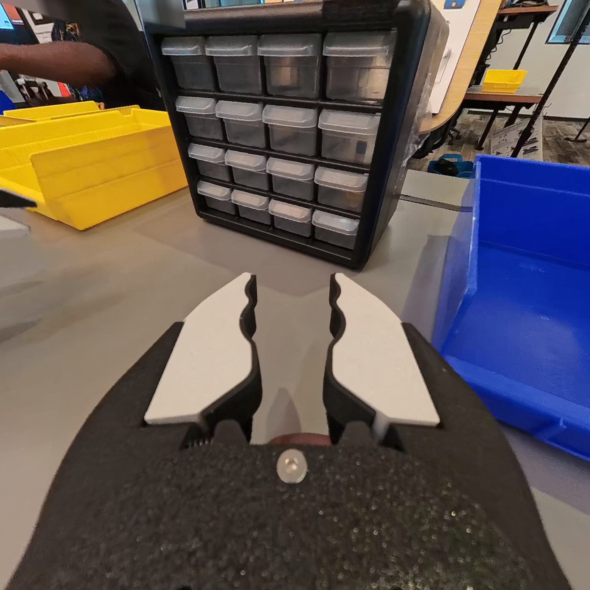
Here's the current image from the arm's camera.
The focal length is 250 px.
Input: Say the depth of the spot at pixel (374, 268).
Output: 305 millimetres
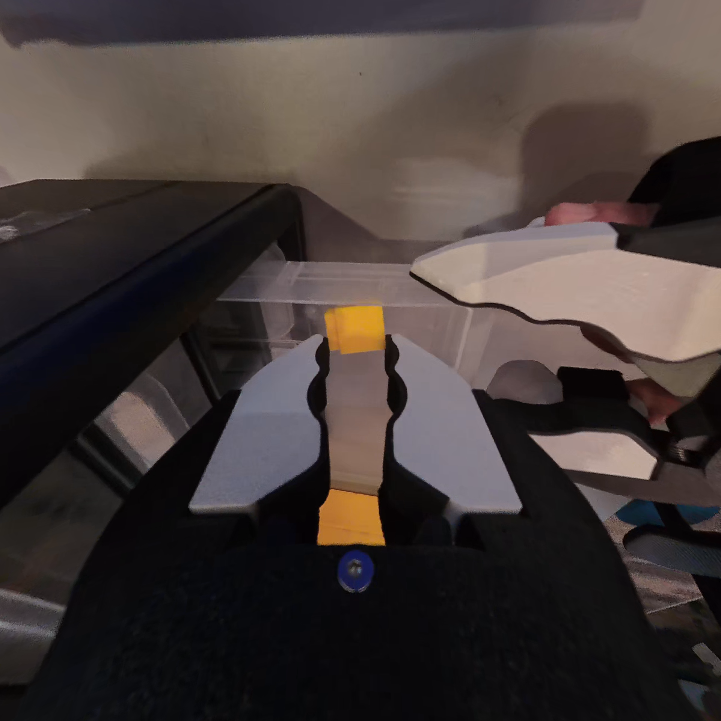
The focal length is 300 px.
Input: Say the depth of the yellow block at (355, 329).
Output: 130 millimetres
